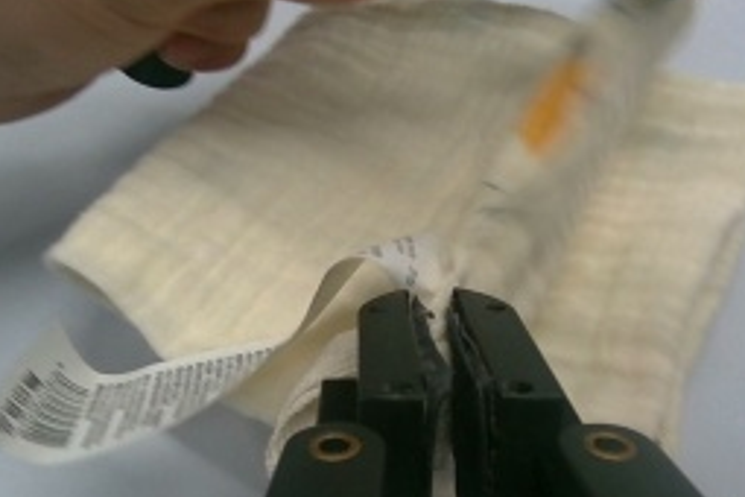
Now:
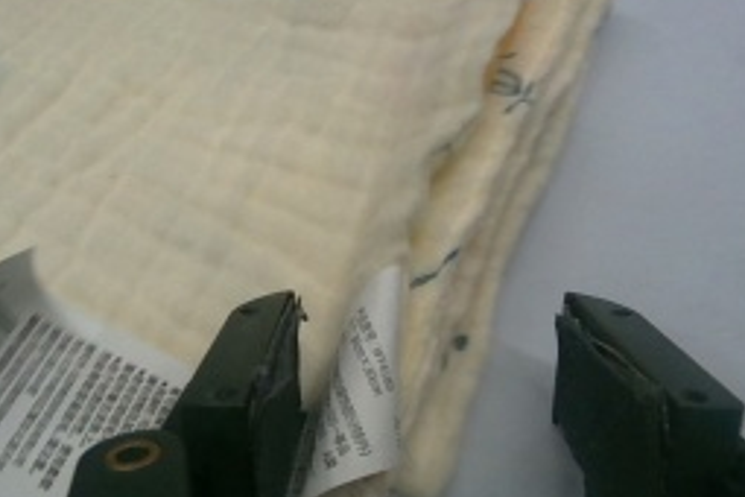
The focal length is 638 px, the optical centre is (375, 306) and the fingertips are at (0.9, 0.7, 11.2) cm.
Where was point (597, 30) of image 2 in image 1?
out of view
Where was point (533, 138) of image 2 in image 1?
[707, 265]
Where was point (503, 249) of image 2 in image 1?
[685, 363]
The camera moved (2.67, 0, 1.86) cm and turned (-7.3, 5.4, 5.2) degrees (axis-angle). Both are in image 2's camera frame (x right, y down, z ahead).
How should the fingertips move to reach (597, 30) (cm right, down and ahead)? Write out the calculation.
Same point in image 1: out of view, so can't triangulate
Depth ≈ 15.8 cm
Right of the camera = (x - centre x) * depth / focal length = (597 - 375) * 15.8 / 638 = 5.5 cm
Down from the camera = (y - centre y) * depth / focal length = (30 - 306) * 15.8 / 638 = -6.8 cm
From the fingertips = (right, down, depth) - fingertips = (5.5, -6.8, 15.8) - (0.9, 0.7, 11.2) = (4.6, -7.5, 4.6) cm
Between the fingers? no
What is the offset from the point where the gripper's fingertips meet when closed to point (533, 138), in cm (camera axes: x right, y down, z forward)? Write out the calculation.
Same point in image 1: (707, 265)
Lens distortion: small
Without the rotation = (707, 265) rotated by (7.3, -5.4, -5.2) degrees = (631, 159)
Shift in x = 631 - 533 = 98 px
Pixels from centre = 631 - 375 = 256 px
Depth = (focal length * move right - pixels from centre * move ahead) / shift = (638 * 2.67 - 256 * 1.86) / 98 = (1703.46 - 476.16) / 98 = 1227.3 / 98 = 12.5 cm
Right of the camera = (x - centre x) * depth / focal length = (533 - 375) * 12.5 / 638 = 3.1 cm
Down from the camera = (y - centre y) * depth / focal length = (138 - 306) * 12.5 / 638 = -3.3 cm
From the fingertips = (right, down, depth) - fingertips = (3.1, -3.3, 12.5) - (0.9, 0.7, 11.2) = (2.2, -4.0, 1.3) cm
Between the fingers? no
